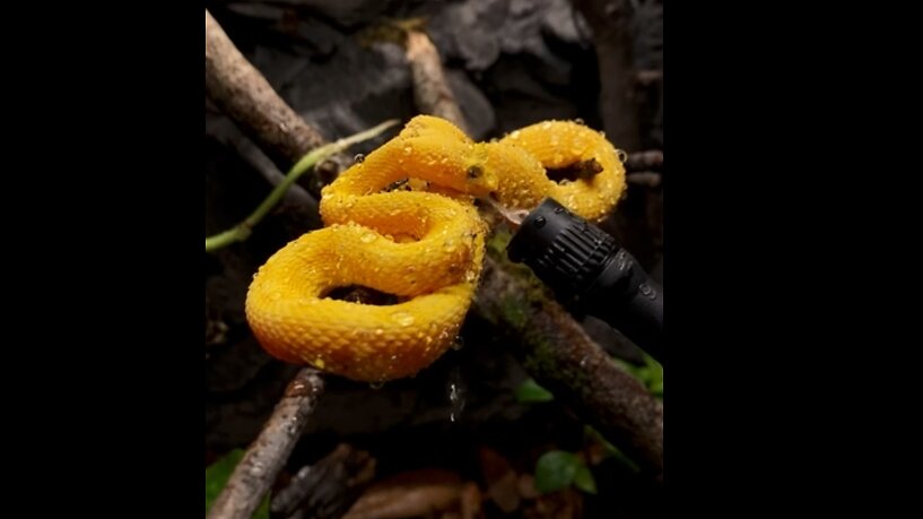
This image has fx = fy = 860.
- camera to the thin twig @ x=254, y=475 distance pls
- Approximately 30.4 centimetres.
